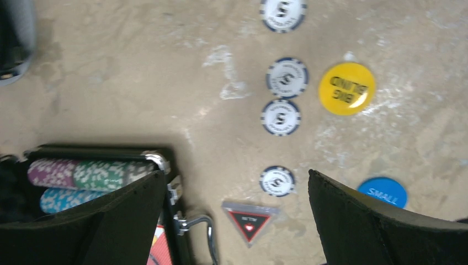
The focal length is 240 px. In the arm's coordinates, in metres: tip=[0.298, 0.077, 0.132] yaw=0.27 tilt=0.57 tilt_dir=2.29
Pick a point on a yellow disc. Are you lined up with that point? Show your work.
Yellow disc: at (346, 86)
Going straight down, the gripper lands at: (266, 127)
Gap right in the picture: about 0.076 m
Gap up in the picture: about 0.045 m
Picture right, in the arm's axes = (cos(yaw), sin(yaw)) = (cos(0.27), sin(0.27)) = (0.964, 0.267)
Picture up, in the arm's axes = (-sin(yaw), cos(yaw)) = (-0.267, 0.964)
Move = gap right * picture right + gap up * picture up = 0.076 * (0.964, 0.267) + 0.045 * (-0.267, 0.964) = (0.061, 0.064) m
New position = tip + move = (0.298, 0.077) + (0.061, 0.064) = (0.359, 0.141) m
Distance to move = sqrt(0.061^2 + 0.064^2) = 0.088 m
Lined up (within 0.02 m)? 0.088 >= 0.02, so no
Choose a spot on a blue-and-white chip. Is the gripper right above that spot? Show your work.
Blue-and-white chip: at (281, 12)
Going straight down, the gripper lands at: (266, 127)
Gap right in the picture: about 0.012 m
Gap up in the picture: about 0.111 m
Picture right, in the arm's axes = (cos(yaw), sin(yaw)) = (cos(0.27), sin(0.27)) = (0.964, 0.267)
Picture up, in the arm's axes = (-sin(yaw), cos(yaw)) = (-0.267, 0.964)
Move = gap right * picture right + gap up * picture up = 0.012 * (0.964, 0.267) + 0.111 * (-0.267, 0.964) = (-0.018, 0.110) m
New position = tip + move = (0.298, 0.077) + (-0.018, 0.110) = (0.280, 0.187) m
Distance to move = sqrt((-0.018)^2 + 0.110^2) = 0.111 m
Lined up (within 0.02 m)? 0.111 >= 0.02, so no
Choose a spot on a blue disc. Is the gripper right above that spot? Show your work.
Blue disc: at (382, 187)
Going straight down, the gripper lands at: (266, 127)
Gap right in the picture: about 0.126 m
Gap up in the picture: about -0.059 m
Picture right, in the arm's axes = (cos(yaw), sin(yaw)) = (cos(0.27), sin(0.27)) = (0.964, 0.267)
Picture up, in the arm's axes = (-sin(yaw), cos(yaw)) = (-0.267, 0.964)
Move = gap right * picture right + gap up * picture up = 0.126 * (0.964, 0.267) + (-0.059) * (-0.267, 0.964) = (0.137, -0.023) m
New position = tip + move = (0.298, 0.077) + (0.137, -0.023) = (0.435, 0.054) m
Distance to move = sqrt(0.137^2 + (-0.023)^2) = 0.139 m
Lined up (within 0.02 m)? 0.139 >= 0.02, so no
